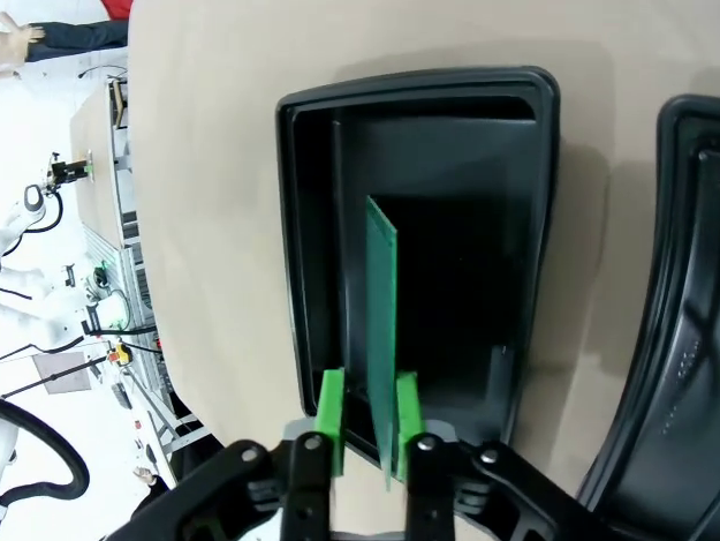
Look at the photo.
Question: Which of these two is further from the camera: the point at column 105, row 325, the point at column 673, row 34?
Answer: the point at column 105, row 325

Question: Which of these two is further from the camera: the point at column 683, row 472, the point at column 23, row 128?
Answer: the point at column 23, row 128

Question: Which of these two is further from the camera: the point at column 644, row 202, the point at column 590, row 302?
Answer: the point at column 590, row 302

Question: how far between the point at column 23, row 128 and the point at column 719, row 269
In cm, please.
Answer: around 320.9 centimeters

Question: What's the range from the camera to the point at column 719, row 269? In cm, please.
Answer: around 9.8 centimeters

